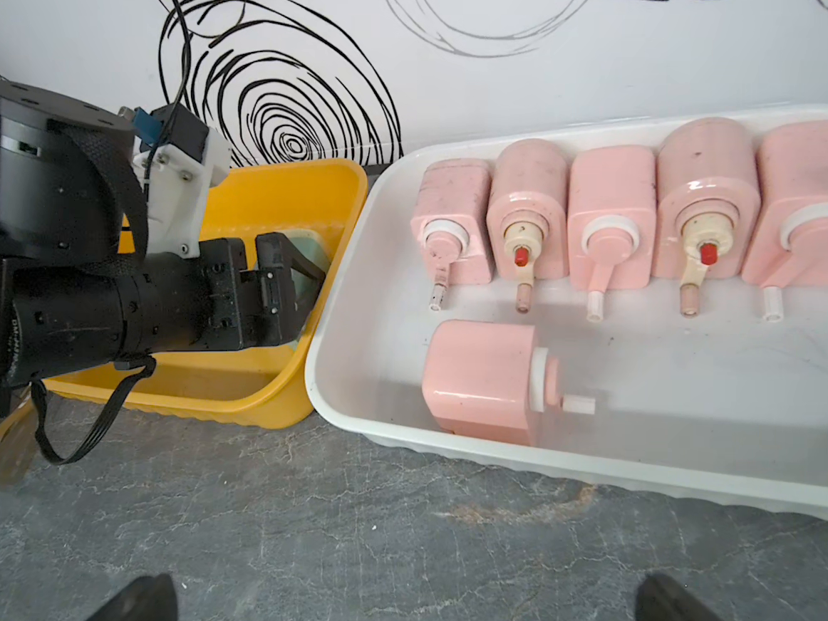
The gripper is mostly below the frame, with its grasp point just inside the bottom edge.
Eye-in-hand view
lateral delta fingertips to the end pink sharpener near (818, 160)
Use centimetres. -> 23.6 centimetres right
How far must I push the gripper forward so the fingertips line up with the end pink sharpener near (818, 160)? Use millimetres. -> 223 millimetres
